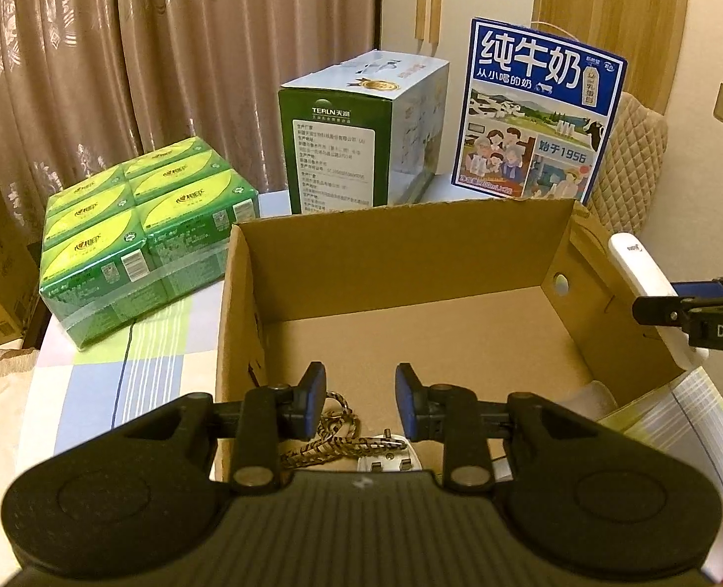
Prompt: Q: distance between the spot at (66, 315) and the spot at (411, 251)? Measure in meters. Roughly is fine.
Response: About 0.36 meters

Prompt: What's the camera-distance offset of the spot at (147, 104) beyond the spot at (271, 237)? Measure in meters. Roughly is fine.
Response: About 0.65 meters

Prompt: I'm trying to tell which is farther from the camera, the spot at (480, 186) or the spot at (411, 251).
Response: The spot at (480, 186)

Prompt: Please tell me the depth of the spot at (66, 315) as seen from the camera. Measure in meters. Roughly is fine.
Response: About 0.29 meters

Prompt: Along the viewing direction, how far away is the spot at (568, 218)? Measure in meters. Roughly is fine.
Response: About 0.34 meters

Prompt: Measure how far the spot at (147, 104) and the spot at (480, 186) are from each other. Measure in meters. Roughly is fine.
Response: About 1.07 meters

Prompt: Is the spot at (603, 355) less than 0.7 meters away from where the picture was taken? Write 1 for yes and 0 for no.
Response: 1

